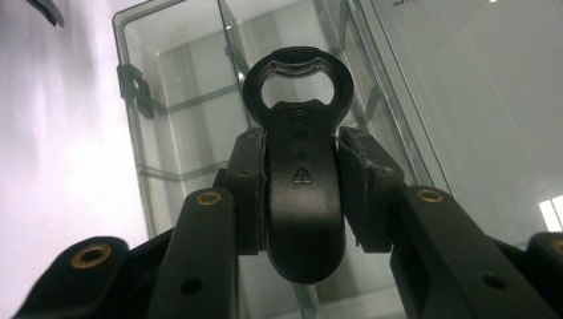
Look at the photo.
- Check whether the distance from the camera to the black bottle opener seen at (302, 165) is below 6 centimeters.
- no
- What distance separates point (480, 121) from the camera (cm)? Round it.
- 16 centimeters
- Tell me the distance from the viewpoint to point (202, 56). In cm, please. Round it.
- 20 centimeters
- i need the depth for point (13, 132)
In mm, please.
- 222 millimeters
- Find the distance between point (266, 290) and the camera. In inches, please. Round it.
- 6 inches
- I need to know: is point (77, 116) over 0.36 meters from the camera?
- no
